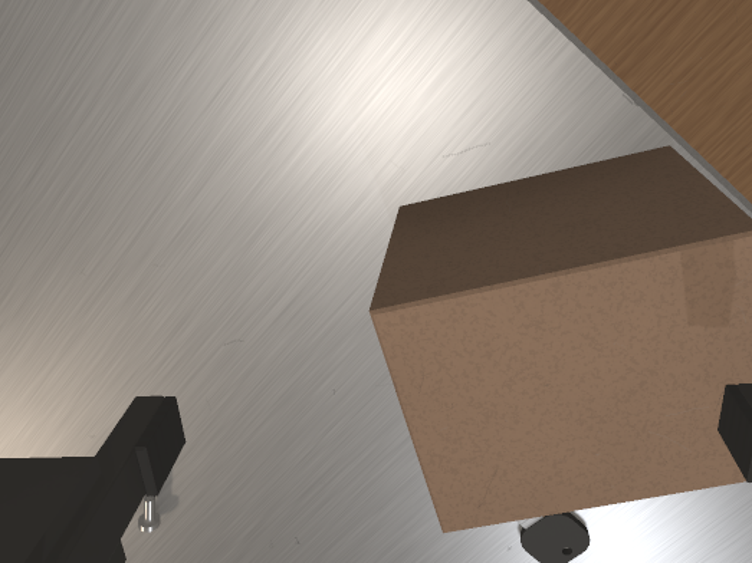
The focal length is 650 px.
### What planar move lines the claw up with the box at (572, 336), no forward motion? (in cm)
right 2.6 cm and up 0.9 cm

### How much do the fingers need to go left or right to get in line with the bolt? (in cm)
left 11.1 cm

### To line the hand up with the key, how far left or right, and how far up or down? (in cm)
right 3.9 cm and down 11.9 cm

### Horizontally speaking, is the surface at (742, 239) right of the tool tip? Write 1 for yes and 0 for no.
1

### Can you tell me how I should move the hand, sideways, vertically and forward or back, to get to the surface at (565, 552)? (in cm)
right 4.4 cm, down 12.8 cm and forward 7.4 cm

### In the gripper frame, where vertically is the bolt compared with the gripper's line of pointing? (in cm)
down 10.9 cm

